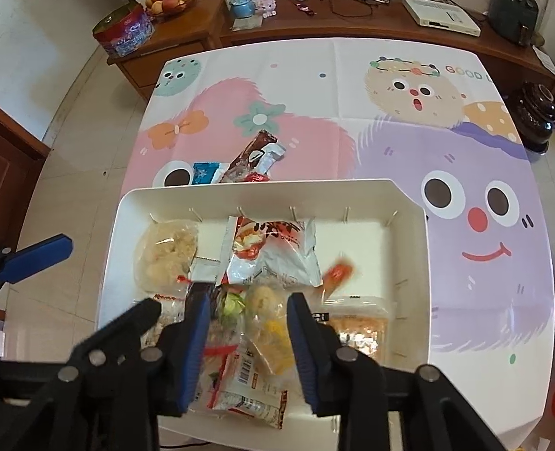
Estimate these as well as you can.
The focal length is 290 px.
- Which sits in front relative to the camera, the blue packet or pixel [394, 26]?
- the blue packet
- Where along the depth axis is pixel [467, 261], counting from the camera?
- 0.276 metres
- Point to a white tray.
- [408, 204]
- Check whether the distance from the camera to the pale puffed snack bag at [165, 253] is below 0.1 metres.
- no
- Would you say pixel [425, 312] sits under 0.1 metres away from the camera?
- no
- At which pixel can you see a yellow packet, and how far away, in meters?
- [273, 342], 0.230 metres
